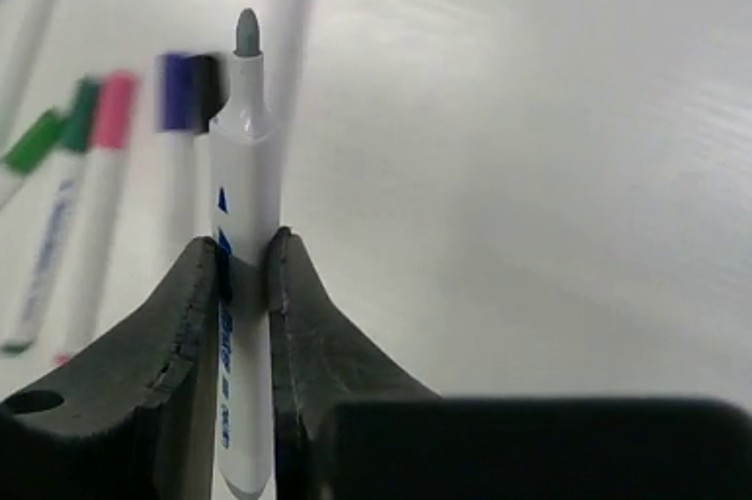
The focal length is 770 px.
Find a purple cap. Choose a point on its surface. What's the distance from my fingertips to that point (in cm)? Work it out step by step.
Where the fingertips would meet: pixel (248, 254), depth: about 14.9 cm
Purple cap: pixel (174, 65), depth: about 29.6 cm
Forward = object depth - fingertip depth = 29.6 - 14.9 = 14.7 cm
Right of the fingertips: about -3.3 cm
Down from the fingertips: about -5.3 cm
Distance = sqrt(forward^2 + right^2 + down^2) = sqrt(14.7^2 + (-3.3)^2 + (-5.3)^2) = 16.0 cm
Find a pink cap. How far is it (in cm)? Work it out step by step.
Pixel: (118, 98)
Edge pixels: (108, 146), (122, 71)
Apparent span = sqrt((122 - 108)^2 + (146 - 71)^2) = 76 px
Real span: about 3.0 cm
Distance = focal length * real span / apparent span = 770 * 3.0 / 76 = 30.4 cm
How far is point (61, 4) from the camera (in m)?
0.319
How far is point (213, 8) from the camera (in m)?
0.293
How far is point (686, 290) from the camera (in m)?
0.235
